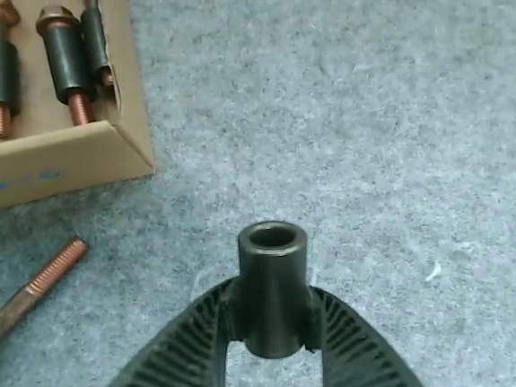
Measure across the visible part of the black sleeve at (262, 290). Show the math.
Physical size ~ 2.1 cm
Edges: (232, 295), (307, 285)
Size in pixels = sqrt((307 - 232)**2 + (295 - 285)**2) = 76 px
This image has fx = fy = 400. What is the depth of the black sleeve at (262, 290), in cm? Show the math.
Depth = focal length * physical size / size in pixels = 400 * 2.1 / 76 = 11.1 cm
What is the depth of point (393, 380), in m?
0.086
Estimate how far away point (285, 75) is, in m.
0.214
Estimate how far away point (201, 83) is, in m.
0.212
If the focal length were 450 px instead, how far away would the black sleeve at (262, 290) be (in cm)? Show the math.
Depth = focal length * physical size / size in pixels = 450 * 2.1 / 76 = 12.4 cm
